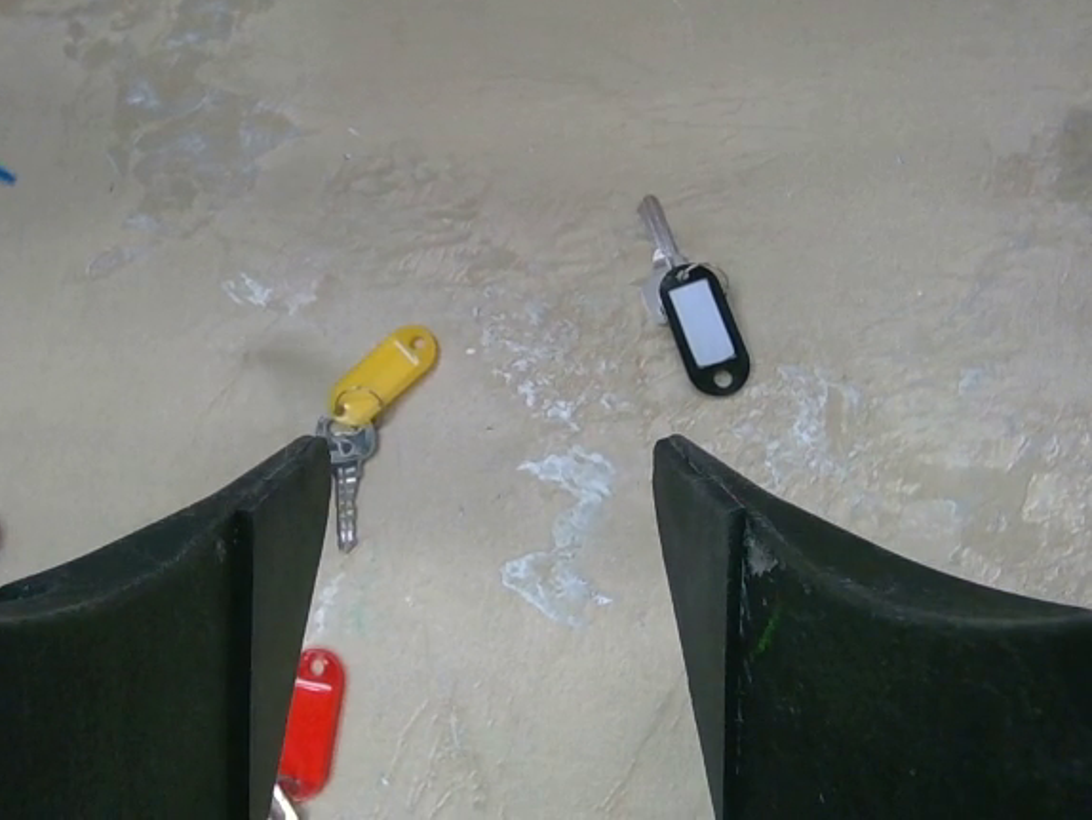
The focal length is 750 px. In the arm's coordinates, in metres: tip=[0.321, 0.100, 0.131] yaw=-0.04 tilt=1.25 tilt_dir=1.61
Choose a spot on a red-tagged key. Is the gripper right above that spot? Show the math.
Red-tagged key: at (307, 754)
Going straight down, the gripper lands at: (578, 532)
Error right in the image ≈ -0.095 m
Error up in the image ≈ -0.072 m
Image right, in the arm's axes = (cos(yaw), sin(yaw)) = (cos(-0.04), sin(-0.04)) = (0.999, -0.040)
Image up, in the arm's axes = (-sin(yaw), cos(yaw)) = (0.040, 0.999)
Move = error right × image right + error up × image up = -0.095 × (0.999, -0.040) + (-0.072) × (0.040, 0.999) = (-0.098, -0.068) m
Goal = tip + move = (0.321, 0.100) + (-0.098, -0.068) = (0.223, 0.032) m
Length of the move = √((-0.098)² + (-0.068)²) = 0.119 m
Lined up (within 0.02 m)? 0.119 ≥ 0.02, so no
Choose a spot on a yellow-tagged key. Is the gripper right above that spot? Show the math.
Yellow-tagged key: at (392, 368)
Going straight down, the gripper lands at: (578, 532)
Error right in the image ≈ -0.068 m
Error up in the image ≈ 0.064 m
Image right, in the arm's axes = (cos(yaw), sin(yaw)) = (cos(-0.04), sin(-0.04)) = (0.999, -0.040)
Image up, in the arm's axes = (-sin(yaw), cos(yaw)) = (0.040, 0.999)
Move = error right × image right + error up × image up = -0.068 × (0.999, -0.040) + 0.064 × (0.040, 0.999) = (-0.065, 0.067) m
Goal = tip + move = (0.321, 0.100) + (-0.065, 0.067) = (0.256, 0.167) m
Length of the move = √((-0.065)² + 0.067²) = 0.093 m
Lined up (within 0.02 m)? 0.093 ≥ 0.02, so no
